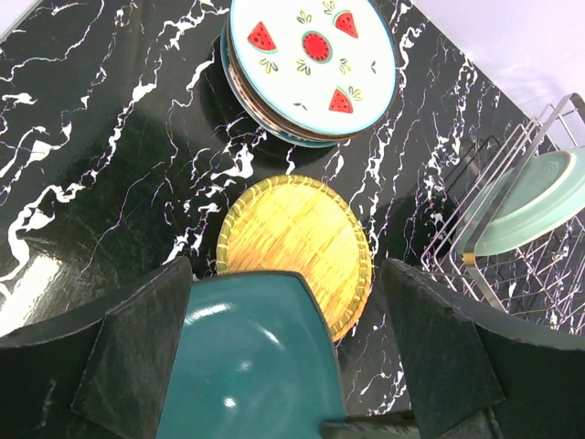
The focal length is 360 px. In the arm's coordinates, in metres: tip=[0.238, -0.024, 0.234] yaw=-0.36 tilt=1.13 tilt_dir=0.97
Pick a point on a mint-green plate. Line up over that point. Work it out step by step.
Mint-green plate: at (547, 196)
Where the gripper would land: (206, 280)
Gap right in the image: about 0.328 m
Gap up in the image: about 0.094 m
Image right, in the arm's axes = (cos(yaw), sin(yaw)) = (cos(-0.36), sin(-0.36)) = (0.936, -0.352)
Image up, in the arm's axes = (-sin(yaw), cos(yaw)) = (0.352, 0.936)
Move = gap right * image right + gap up * image up = 0.328 * (0.936, -0.352) + 0.094 * (0.352, 0.936) = (0.340, -0.027) m
Goal = tip + move = (0.238, -0.024) + (0.340, -0.027) = (0.578, -0.051) m
Length of the move = sqrt(0.340^2 + (-0.027)^2) = 0.341 m
Lined up already (within 0.02 m)? 0.341 >= 0.02, so no
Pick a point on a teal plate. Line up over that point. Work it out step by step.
Teal plate: at (254, 375)
Where the gripper would land: (206, 280)
Gap right in the image: about 0.049 m
Gap up in the image: about -0.077 m
Image right, in the arm's axes = (cos(yaw), sin(yaw)) = (cos(-0.36), sin(-0.36)) = (0.936, -0.352)
Image up, in the arm's axes = (-sin(yaw), cos(yaw)) = (0.352, 0.936)
Move = gap right * image right + gap up * image up = 0.049 * (0.936, -0.352) + (-0.077) * (0.352, 0.936) = (0.019, -0.089) m
Goal = tip + move = (0.238, -0.024) + (0.019, -0.089) = (0.257, -0.113) m
Length of the move = sqrt(0.019^2 + (-0.089)^2) = 0.091 m
Lined up already (within 0.02 m)? 0.091 >= 0.02, so no
